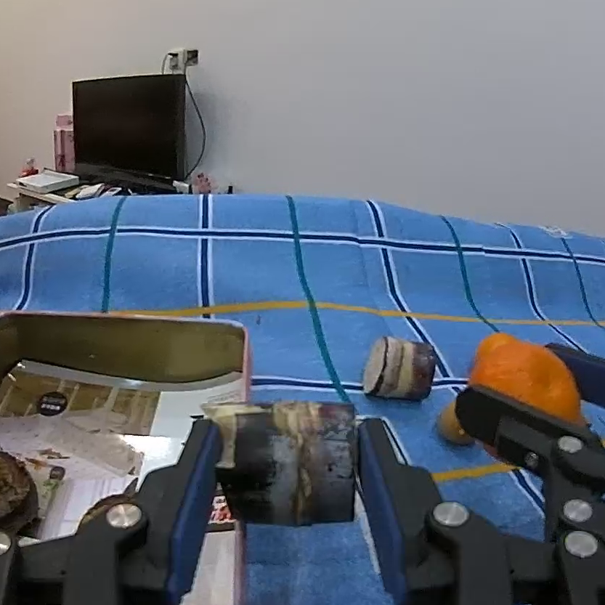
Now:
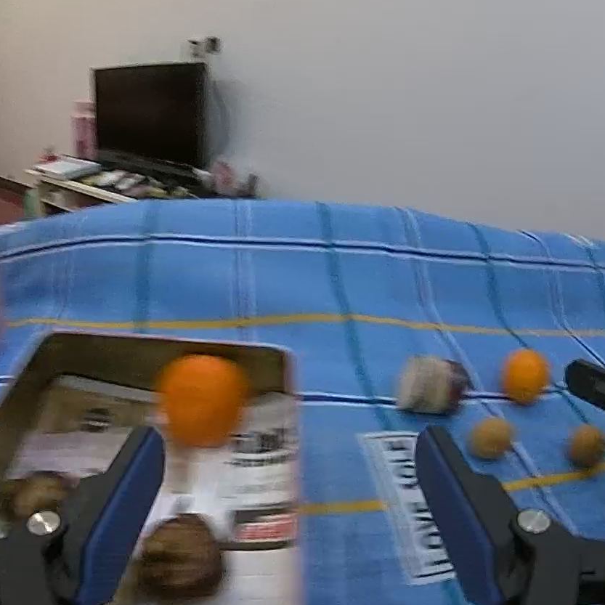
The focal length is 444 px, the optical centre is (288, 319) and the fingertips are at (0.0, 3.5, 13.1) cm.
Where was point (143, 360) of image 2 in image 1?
[95, 343]
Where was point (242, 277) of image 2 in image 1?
[206, 266]
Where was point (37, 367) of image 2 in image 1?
out of view
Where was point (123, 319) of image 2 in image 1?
[84, 310]
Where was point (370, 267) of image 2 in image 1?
[338, 257]
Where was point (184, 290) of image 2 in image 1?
[148, 280]
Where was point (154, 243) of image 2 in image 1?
[118, 235]
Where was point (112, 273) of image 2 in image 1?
[77, 265]
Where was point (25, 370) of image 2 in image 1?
out of view
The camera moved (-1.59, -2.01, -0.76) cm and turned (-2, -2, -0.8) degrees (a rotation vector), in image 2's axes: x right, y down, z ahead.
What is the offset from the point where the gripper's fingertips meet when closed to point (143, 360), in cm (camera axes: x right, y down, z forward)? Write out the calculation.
In image 1: (95, 343)
Lens distortion: large, but it has little effect on this depth
Corrected for the turn = (95, 343) rotated by (2, 2, 0.8) degrees = (113, 325)
Shift in y = 325 − 360 = -35 px
Pixels from centre = 325 − 319 = 6 px
Depth = (focal length × move down − pixels from centre × move ahead) ÷ shift = (444 × (-2.01) − 6 × (-0.76)) ÷ (-35) = (-892.44 − (-4.56)) ÷ (-35) = -887.88 ÷ (-35) = 25.4 cm
Right of the camera ≈ -8.6 cm
Down from the camera ≈ 2.4 cm
Offset = (right, down, depth) − fingertips = (-8.6, 2.4, 25.4) − (0.0, 3.5, 13.1) = (-8.6, -1.1, 12.3) cm
Between the fingers? no
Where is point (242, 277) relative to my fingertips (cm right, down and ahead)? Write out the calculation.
In image 1: (206, 266)
Lens distortion: small
Corrected for the turn = (206, 266) rotated by (2, 2, 0.8) degrees = (222, 250)
Shift in y = 250 − 277 = -27 px
Pixels from centre = 250 − 319 = -69 px
Depth = (focal length × move down − pixels from centre × move ahead) ÷ shift = (444 × (-2.01) − (-69) × (-0.76)) ÷ (-27) = (-892.44 − 52.44) ÷ (-27) = -944.88 ÷ (-27) = 35.0 cm
Right of the camera = (x − centre x) × depth ÷ focal length = (242 − 288) × 35.0 ÷ 444 = -3.6 cm
Down from the camera = (y − centre y) × depth ÷ focal length = (277 − 319) × 35.0 ÷ 444 = -3.3 cm
Offset = (right, down, depth) − fingertips = (-3.6, -3.3, 35.0) − (0.0, 3.5, 13.1) = (-3.6, -6.8, 21.9) cm
Between the fingers? no
